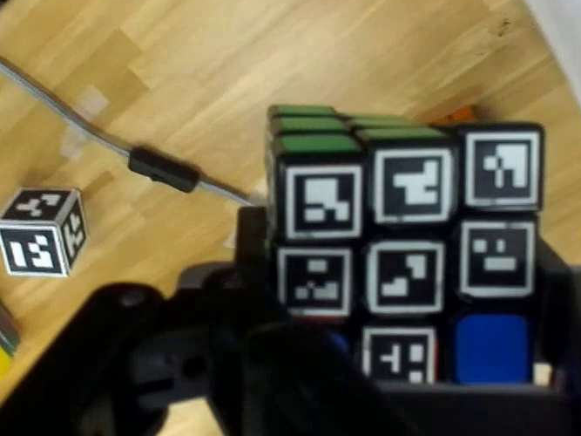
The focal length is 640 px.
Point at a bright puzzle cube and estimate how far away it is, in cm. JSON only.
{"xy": [406, 200], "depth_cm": 12.6}
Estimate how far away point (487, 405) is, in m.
0.092
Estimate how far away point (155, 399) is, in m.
0.116
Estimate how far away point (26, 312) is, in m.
0.654
